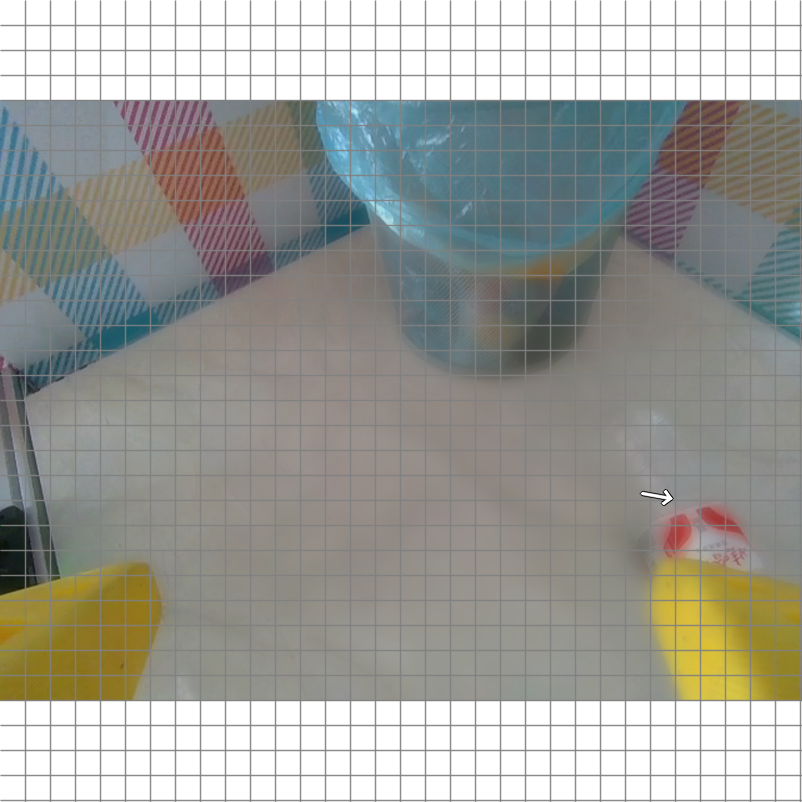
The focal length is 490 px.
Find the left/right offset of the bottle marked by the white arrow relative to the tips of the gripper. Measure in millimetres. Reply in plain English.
The TCP must translate sideways to align with the bottle marked by the white arrow, by 227 mm right.
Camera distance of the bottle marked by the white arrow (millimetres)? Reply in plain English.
The range from the camera to the bottle marked by the white arrow is 407 mm.
